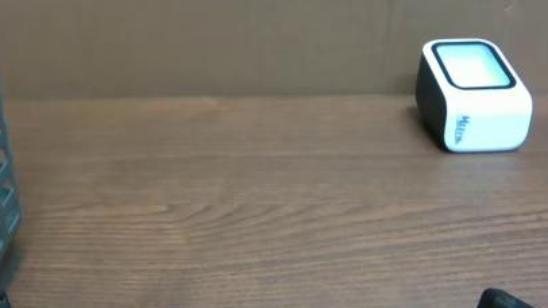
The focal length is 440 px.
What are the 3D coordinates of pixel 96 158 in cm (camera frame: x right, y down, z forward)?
(-19.8, 0.5, 47.2)

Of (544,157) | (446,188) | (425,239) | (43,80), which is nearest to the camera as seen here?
(425,239)

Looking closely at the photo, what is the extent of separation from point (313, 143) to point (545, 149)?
25.1 centimetres

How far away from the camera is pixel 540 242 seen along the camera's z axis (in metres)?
0.37

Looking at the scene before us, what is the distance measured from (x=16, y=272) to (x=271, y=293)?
0.20 m

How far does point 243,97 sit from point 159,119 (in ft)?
0.41

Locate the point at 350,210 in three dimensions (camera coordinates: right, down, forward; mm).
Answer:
(68, 51, 403)

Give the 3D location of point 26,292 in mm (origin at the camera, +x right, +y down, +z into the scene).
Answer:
(-182, 102, 306)

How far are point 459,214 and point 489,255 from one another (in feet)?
0.17

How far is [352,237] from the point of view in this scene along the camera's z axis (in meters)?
0.37

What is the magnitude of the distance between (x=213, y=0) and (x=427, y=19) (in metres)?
0.28

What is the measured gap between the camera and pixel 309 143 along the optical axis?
50.8cm

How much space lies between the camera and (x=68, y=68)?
2.028ft

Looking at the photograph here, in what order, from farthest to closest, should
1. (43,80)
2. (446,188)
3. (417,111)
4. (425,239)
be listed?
1. (43,80)
2. (417,111)
3. (446,188)
4. (425,239)

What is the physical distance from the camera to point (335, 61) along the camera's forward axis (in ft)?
2.03

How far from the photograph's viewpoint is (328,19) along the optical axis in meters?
0.59

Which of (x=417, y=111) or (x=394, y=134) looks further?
(x=417, y=111)

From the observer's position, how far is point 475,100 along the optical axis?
1.547 feet

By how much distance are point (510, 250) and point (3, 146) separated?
1.275 ft

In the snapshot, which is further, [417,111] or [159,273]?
[417,111]

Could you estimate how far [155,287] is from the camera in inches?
12.43

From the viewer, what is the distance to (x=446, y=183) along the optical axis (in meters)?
0.44

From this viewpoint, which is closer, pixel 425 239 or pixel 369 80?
pixel 425 239
